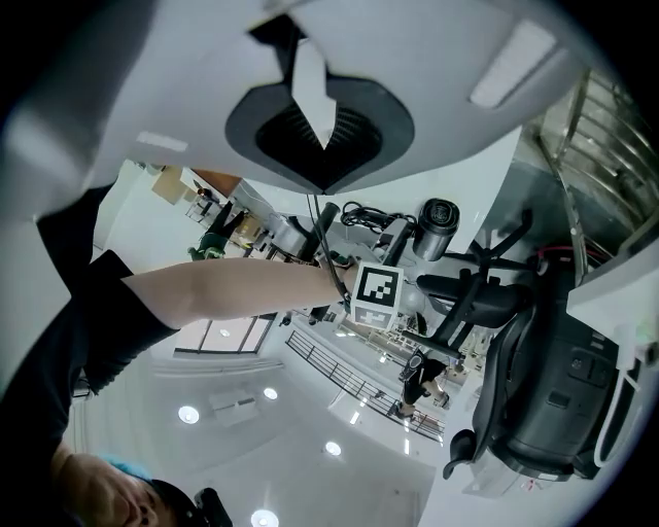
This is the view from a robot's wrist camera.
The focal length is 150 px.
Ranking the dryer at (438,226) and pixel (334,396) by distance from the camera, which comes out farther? pixel (334,396)
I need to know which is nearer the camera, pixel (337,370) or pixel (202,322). pixel (202,322)
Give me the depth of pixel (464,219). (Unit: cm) around 22 centimetres
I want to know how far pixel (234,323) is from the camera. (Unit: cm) around 467 centimetres
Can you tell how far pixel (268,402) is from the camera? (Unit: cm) around 408 centimetres
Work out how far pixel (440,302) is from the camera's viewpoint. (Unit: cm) around 69 centimetres
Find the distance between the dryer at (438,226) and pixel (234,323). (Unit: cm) around 589 centimetres
